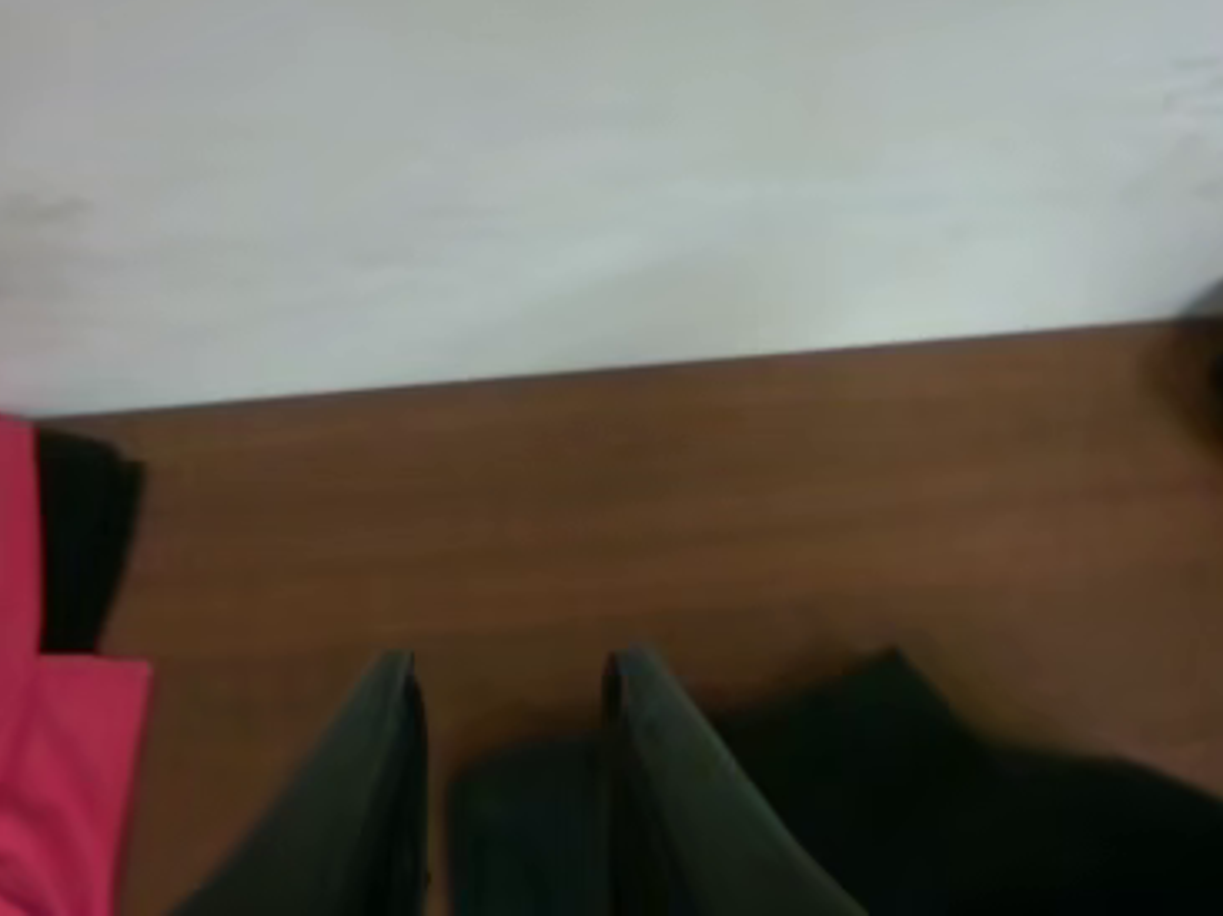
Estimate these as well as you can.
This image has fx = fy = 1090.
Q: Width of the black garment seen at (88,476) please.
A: I'd put it at 4.5 centimeters.
